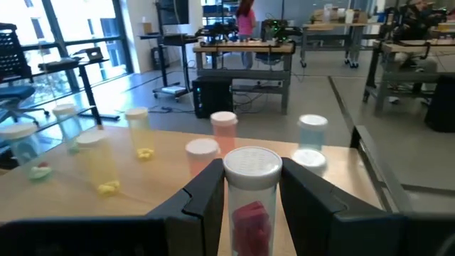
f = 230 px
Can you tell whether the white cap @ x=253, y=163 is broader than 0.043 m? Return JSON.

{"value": false}

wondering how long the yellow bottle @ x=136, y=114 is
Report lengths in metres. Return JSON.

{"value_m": 0.065}

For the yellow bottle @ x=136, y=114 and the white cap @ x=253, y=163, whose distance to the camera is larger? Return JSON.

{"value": "yellow bottle"}

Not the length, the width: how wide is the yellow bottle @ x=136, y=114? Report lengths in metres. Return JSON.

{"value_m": 0.022}

